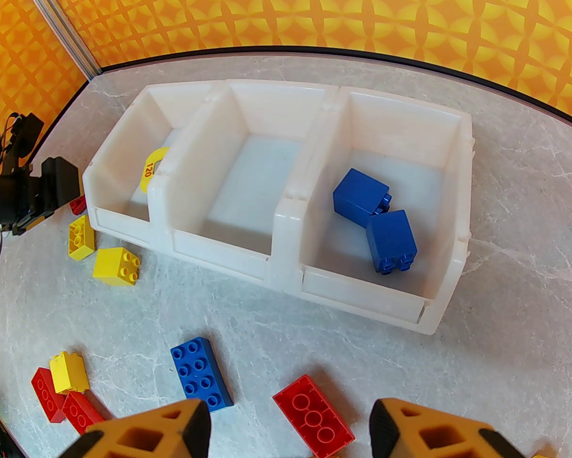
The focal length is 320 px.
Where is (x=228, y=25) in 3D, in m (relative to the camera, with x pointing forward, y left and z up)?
(0.448, 0.094, 0.346)

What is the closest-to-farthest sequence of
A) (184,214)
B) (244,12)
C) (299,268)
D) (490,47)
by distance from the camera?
(299,268), (184,214), (490,47), (244,12)

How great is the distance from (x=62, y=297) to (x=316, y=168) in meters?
0.34

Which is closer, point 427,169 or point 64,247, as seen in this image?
point 427,169

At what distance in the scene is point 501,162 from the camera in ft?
0.94

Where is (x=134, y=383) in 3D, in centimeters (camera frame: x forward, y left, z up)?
(25.8, 14.8, -14.9)

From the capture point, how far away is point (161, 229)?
0.27m

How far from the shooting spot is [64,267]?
34.1 centimetres

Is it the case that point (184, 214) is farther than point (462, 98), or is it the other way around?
point (462, 98)

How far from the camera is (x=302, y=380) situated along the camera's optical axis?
219 millimetres

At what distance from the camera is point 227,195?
0.33 metres

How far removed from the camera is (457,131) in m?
0.24

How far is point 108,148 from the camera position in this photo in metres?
0.31

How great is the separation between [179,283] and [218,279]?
42 mm

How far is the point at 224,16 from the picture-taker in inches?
16.98

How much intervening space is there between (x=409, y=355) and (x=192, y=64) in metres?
0.54

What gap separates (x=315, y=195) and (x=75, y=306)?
309 mm

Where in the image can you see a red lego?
(314, 423)
